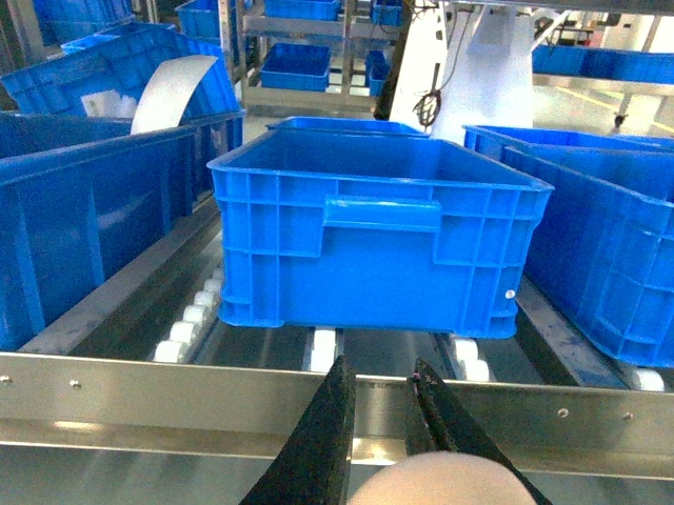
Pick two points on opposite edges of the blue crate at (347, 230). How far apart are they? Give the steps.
Physical size ≈ 28.7 cm
Opposite edges: (224, 225), (529, 239)
Size in pixels = √((529 − 224)² + (239 − 225)²) = 305 px
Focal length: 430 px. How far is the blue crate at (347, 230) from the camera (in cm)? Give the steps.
Depth = focal length × physical size ÷ size in pixels = 430 × 28.7 ÷ 305 = 40.5 cm
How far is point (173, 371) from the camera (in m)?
0.346
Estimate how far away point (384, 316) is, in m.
0.437
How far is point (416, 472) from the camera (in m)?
0.066
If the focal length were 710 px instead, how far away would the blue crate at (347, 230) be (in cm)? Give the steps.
Depth = focal length × physical size ÷ size in pixels = 710 × 28.7 ÷ 305 = 66.8 cm
